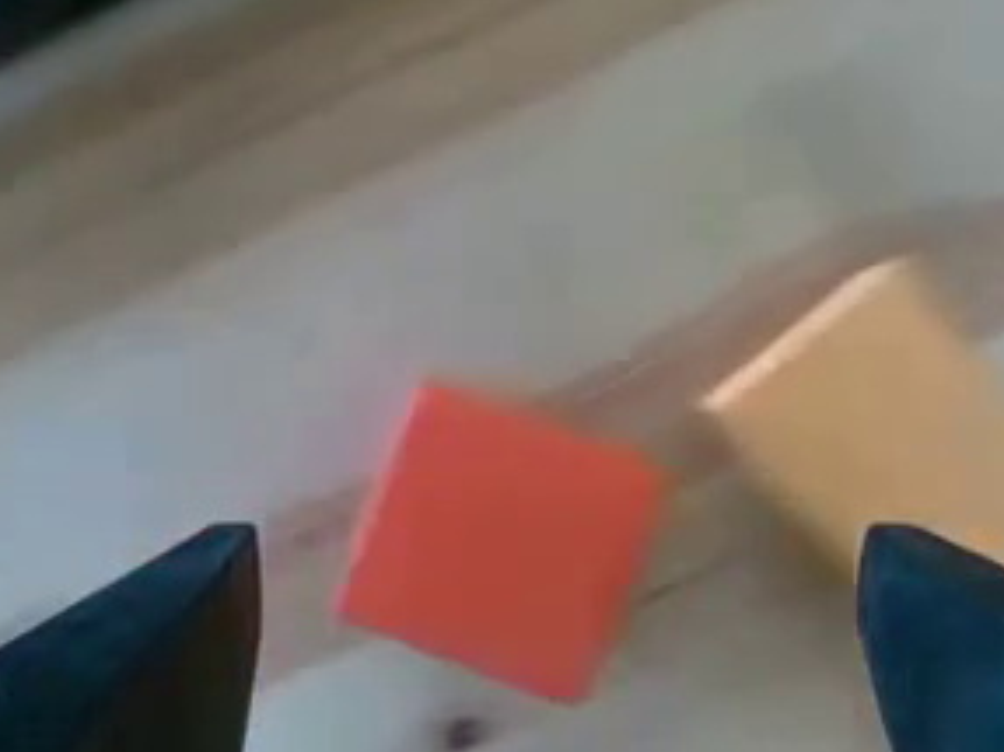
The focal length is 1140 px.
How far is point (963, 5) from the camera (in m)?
0.159
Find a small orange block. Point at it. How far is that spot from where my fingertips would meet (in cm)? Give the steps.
Where the fingertips would meet: pixel (574, 582), depth ≈ 11.0 cm
Small orange block: pixel (512, 508), depth ≈ 14.5 cm
Ahead = object depth − fingertip depth = 14.5 − 11.0 = 3.5 cm
Right of the fingertips ≈ -0.5 cm
Down from the fingertips ≈ -0.3 cm
Distance = √(ahead² + right² + down²) = √(3.5² + (-0.5)² + (-0.3)²) = 3.5 cm
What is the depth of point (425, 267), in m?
0.163
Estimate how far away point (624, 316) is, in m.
0.161
